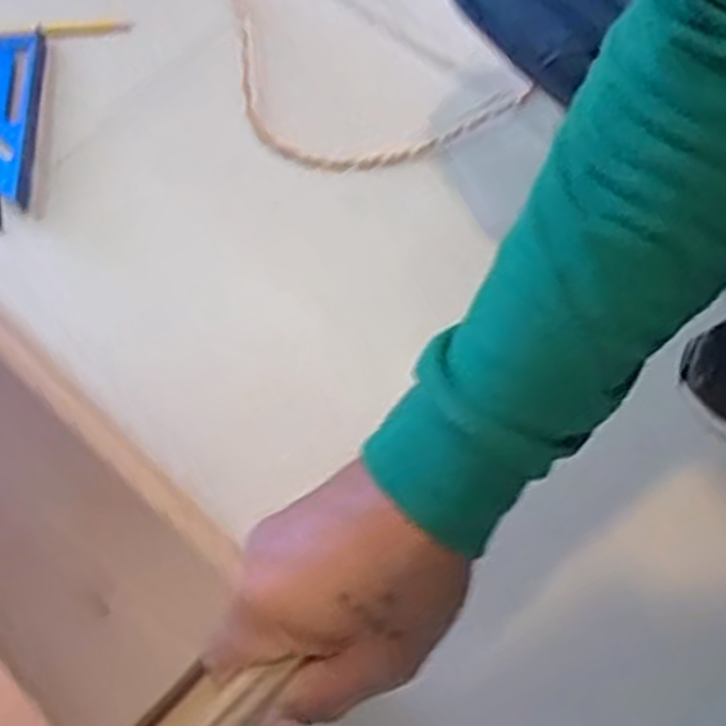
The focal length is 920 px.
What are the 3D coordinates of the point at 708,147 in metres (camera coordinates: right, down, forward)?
(0.112, -0.070, 0.309)

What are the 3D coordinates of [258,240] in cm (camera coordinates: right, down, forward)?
(-8.3, -9.7, 72.6)

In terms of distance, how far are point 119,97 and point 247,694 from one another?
0.544 meters

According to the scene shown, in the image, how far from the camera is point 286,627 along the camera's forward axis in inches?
13.66

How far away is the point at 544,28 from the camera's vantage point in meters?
0.491

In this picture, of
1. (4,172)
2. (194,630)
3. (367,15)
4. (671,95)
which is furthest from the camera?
(367,15)

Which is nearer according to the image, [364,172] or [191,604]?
[191,604]

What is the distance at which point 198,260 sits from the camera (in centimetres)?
71.4

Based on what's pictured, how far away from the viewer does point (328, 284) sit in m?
0.732

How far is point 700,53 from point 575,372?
0.365 ft

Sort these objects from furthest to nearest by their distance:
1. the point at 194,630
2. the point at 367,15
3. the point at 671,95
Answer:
the point at 367,15 > the point at 194,630 > the point at 671,95

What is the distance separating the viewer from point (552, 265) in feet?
1.090

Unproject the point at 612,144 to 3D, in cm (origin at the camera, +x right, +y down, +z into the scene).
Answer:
(8.5, -7.5, 32.2)

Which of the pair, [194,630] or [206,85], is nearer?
[194,630]

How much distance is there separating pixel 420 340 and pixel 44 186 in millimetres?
318

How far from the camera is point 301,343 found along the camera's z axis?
719mm

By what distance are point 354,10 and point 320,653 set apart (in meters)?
0.588

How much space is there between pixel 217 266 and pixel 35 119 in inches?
7.48

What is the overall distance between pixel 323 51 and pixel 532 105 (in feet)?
0.574

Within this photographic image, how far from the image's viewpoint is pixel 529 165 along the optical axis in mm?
757

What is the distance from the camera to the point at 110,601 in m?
0.515

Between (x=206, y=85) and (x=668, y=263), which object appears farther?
(x=206, y=85)

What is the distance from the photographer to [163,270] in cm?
70.5
